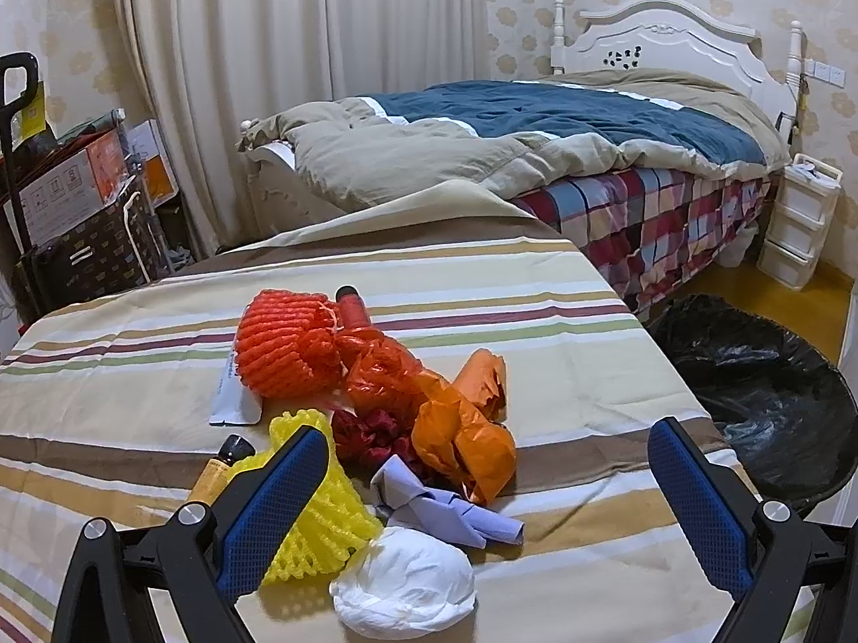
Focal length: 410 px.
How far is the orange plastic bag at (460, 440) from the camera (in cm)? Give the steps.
Physical size ≈ 5.4 cm
Edge pixels: (420, 407), (508, 481)
Size in the image = √((508 − 420)² + (481 − 407)²) = 115 px
Distance from the camera = focal length × physical size ÷ size in the image = 410 × 5.4 ÷ 115 = 19.3 cm
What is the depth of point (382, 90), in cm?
193.8
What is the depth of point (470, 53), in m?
2.15
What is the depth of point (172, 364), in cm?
26.6
